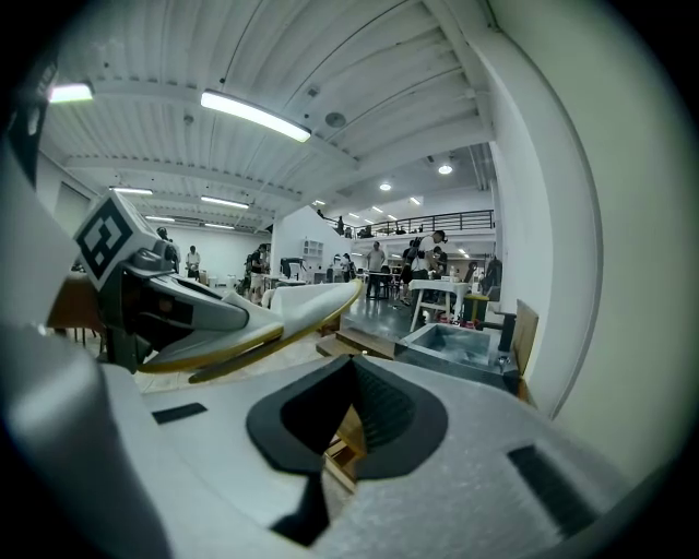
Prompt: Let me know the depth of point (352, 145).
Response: 206 centimeters

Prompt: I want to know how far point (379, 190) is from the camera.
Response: 651 centimeters

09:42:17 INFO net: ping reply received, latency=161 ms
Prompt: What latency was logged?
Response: 161 ms

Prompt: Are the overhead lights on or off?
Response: The overhead lights are on.

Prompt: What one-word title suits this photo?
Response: Workshop

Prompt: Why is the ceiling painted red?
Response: The ceiling isn't red; it's white.

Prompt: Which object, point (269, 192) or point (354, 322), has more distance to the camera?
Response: point (269, 192)

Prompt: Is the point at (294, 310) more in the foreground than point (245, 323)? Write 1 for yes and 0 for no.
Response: 0

